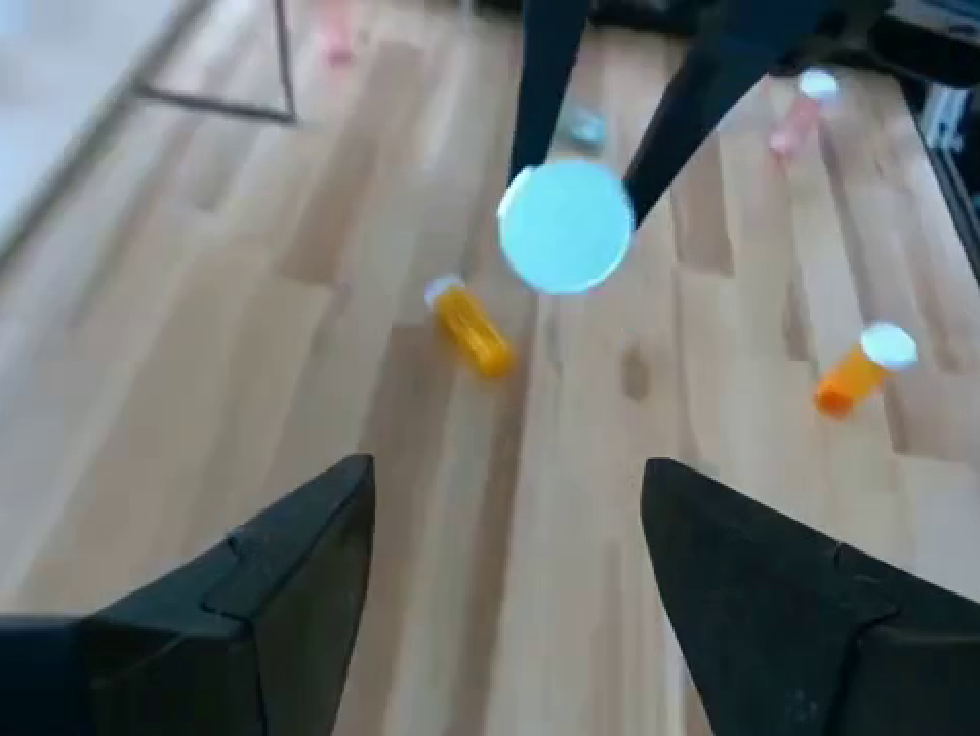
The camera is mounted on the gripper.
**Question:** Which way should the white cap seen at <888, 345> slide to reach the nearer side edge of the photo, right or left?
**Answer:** right

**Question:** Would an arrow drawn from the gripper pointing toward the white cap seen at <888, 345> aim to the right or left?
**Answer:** right

